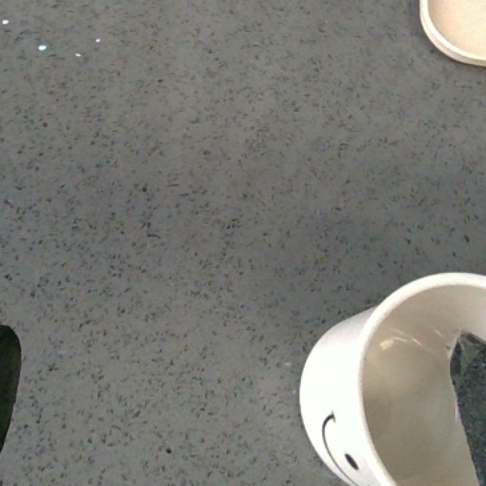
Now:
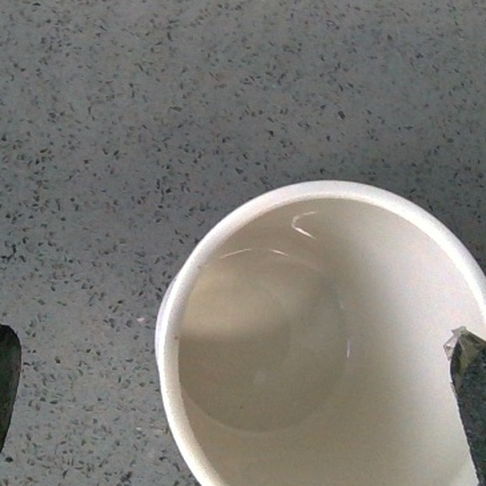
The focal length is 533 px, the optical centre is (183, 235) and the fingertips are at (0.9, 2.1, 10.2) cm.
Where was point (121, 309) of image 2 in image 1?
[274, 352]
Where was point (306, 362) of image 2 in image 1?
[420, 430]
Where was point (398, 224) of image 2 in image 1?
out of view
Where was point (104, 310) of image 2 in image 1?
[261, 350]
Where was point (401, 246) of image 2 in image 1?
out of view
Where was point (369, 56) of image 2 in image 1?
out of view
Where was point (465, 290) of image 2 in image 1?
out of view
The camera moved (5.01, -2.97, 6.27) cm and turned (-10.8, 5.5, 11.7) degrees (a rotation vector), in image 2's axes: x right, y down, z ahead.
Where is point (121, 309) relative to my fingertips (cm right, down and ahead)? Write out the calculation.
Match in image 1: (274, 352)
Lens distortion: small
With the camera's turn undone = (274, 352) rotated by (10.8, -5.5, -11.7) degrees = (232, 235)
Shift in x = 232 - 121 = 111 px
Pixels from centre = 232 - 183 = 49 px
Depth = (focal length * move right - pixels from centre * move ahead) / shift = (533 * 5.01 - 49 * 6.27) / 111 = (2670.33 - 307.23) / 111 = 2363.1 / 111 = 21.3 cm
Right of the camera = (x - centre x) * depth / focal length = (121 - 183) * 21.3 / 533 = -2.5 cm
Down from the camera = (y - centre y) * depth / focal length = (309 - 235) * 21.3 / 533 = 3.0 cm
Offset = (right, down, depth) - fingertips = (-2.5, 3.0, 21.3) - (0.9, 2.1, 10.2) = (-3.4, 0.9, 11.1) cm
Would the fingertips close on that exact spot? no
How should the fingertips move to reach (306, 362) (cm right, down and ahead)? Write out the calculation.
Match in image 1: (420, 430)
Lens distortion: small
With the camera's turn undone = (420, 430) rotated by (10.8, -5.5, -11.7) degrees = (375, 275)
Shift in y = 275 - 362 = -87 px
Pixels from centre = 275 - 235 = 40 px
Depth = (focal length * move down - pixels from centre * move ahead) / shift = (533 * (-2.97) - 40 * 6.27) / (-87) = (-1583.01 - 250.8) / (-87) = -1833.81 / (-87) = 21.1 cm
Right of the camera = (x - centre x) * depth / focal length = (306 - 183) * 21.1 / 533 = 4.9 cm
Down from the camera = (y - centre y) * depth / focal length = (362 - 235) * 21.1 / 533 = 5.0 cm
Offset = (right, down, depth) - fingertips = (4.9, 5.0, 21.1) - (0.9, 2.1, 10.2) = (4.0, 2.9, 10.9) cm
Would the fingertips close on that exact spot? no
